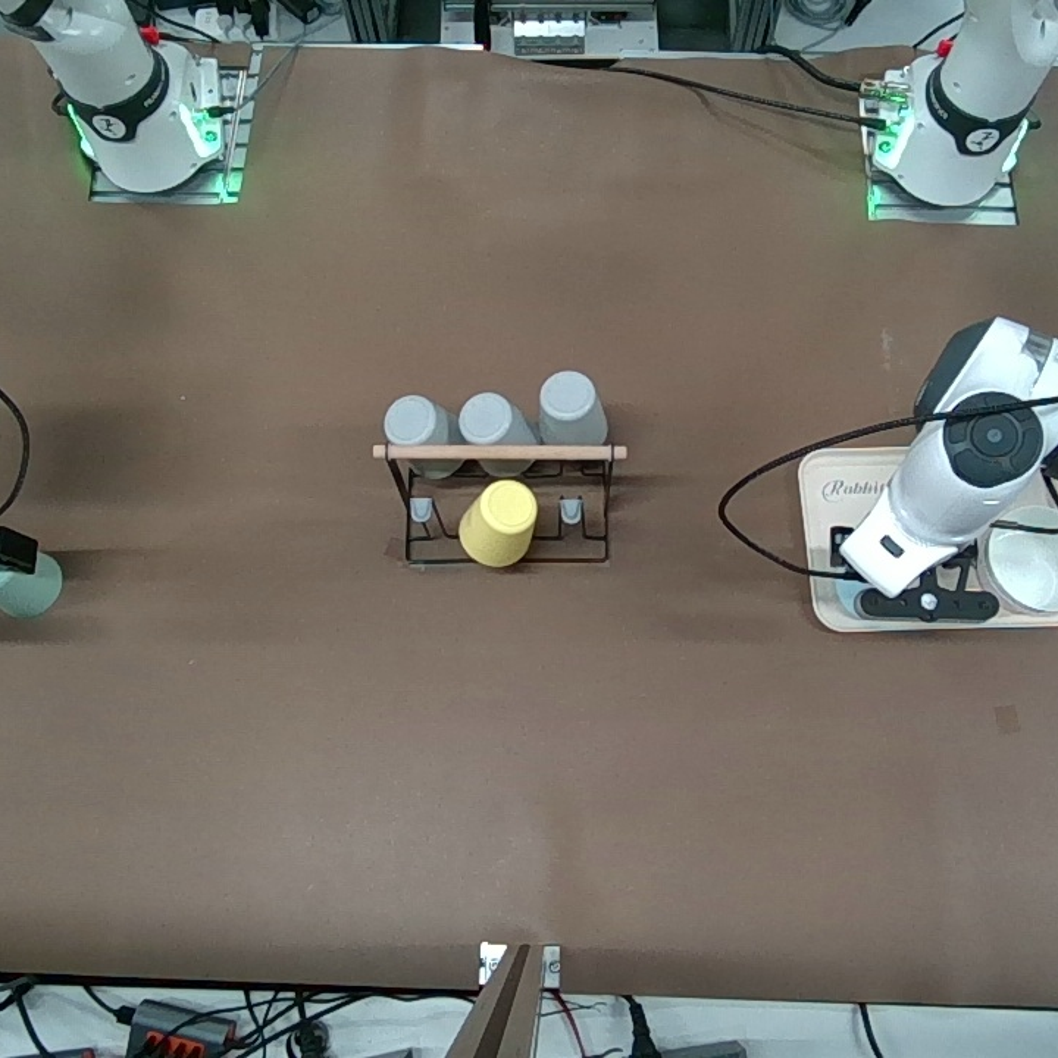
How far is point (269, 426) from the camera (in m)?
1.16
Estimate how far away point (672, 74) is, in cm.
132.3
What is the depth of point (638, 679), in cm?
106.4
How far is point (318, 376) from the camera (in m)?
1.19
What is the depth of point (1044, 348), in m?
0.73
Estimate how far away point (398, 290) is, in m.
1.23
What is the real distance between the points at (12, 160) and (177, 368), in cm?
40.7
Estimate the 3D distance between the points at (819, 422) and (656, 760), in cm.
45.6
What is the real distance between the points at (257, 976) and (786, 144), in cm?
119.6
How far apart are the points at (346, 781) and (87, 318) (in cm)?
67.5
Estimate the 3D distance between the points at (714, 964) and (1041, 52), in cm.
102.4
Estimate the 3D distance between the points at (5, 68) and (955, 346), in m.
1.31
